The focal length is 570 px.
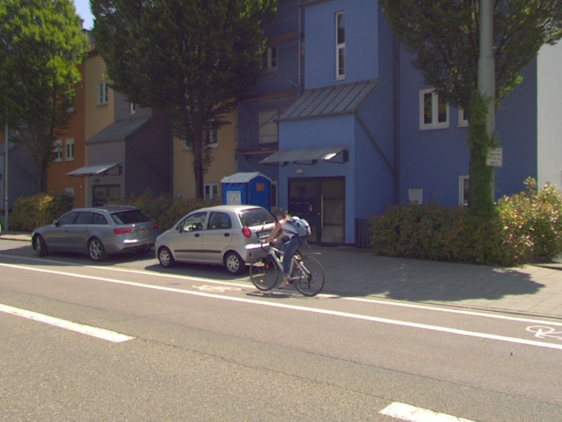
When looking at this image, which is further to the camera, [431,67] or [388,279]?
[431,67]

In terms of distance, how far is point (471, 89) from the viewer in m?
14.7

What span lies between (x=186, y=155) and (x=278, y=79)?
19.3 ft

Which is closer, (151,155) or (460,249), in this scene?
(460,249)

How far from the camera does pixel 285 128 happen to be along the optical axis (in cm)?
1862

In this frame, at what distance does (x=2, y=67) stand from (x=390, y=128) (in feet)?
58.2

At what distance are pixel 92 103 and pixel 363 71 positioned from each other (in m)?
17.0

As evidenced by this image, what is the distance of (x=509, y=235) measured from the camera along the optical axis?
13266 millimetres

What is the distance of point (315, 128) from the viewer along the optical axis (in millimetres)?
17889

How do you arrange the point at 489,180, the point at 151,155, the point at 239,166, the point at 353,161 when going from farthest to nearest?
the point at 151,155, the point at 239,166, the point at 353,161, the point at 489,180

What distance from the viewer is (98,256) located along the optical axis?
15.7 meters

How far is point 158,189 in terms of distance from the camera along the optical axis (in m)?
25.4

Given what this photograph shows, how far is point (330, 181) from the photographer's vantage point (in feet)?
58.0

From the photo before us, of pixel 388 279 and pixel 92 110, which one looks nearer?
pixel 388 279

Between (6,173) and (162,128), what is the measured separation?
1153 centimetres

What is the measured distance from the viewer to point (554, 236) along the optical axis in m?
15.1

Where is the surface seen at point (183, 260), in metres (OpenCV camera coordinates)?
(-2.38, 1.16, 13.97)

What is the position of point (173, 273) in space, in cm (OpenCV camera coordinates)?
(-260, 147, 1374)

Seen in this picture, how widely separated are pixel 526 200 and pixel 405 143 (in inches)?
217

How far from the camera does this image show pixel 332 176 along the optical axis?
17568 millimetres

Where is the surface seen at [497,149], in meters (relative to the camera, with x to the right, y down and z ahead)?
(4.98, -1.40, 13.61)

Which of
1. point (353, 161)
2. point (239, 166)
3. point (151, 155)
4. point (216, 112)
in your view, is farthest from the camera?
point (151, 155)

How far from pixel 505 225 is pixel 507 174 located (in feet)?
13.6
